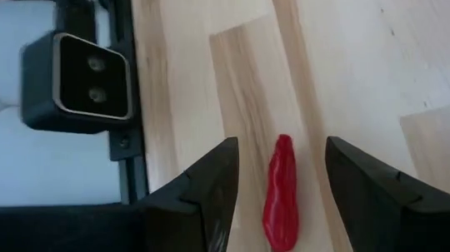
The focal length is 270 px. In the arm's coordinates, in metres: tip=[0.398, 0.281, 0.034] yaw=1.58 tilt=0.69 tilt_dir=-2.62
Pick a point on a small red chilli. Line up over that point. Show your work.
Small red chilli: pixel (277, 194)
Where the gripper would land: (298, 153)
Error right in the picture ≈ -0.009 m
Error up in the picture ≈ -0.019 m
Picture right, in the arm's axes = (cos(yaw), sin(yaw)) = (cos(1.58), sin(1.58)) = (-0.009, 1.000)
Picture up, in the arm's axes = (-sin(yaw), cos(yaw)) = (-1.000, -0.009)
Move = error right × picture right + error up × picture up = -0.009 × (-0.009, 1.000) + (-0.019) × (-1.000, -0.009) = (0.019, -0.009) m
Goal = tip + move = (0.398, 0.281) + (0.019, -0.009) = (0.417, 0.272) m
Length of the move = √(0.019² + (-0.009)²) = 0.021 m
Lined up to begin with (within 0.02 m)? 0.021 ≥ 0.02, so no
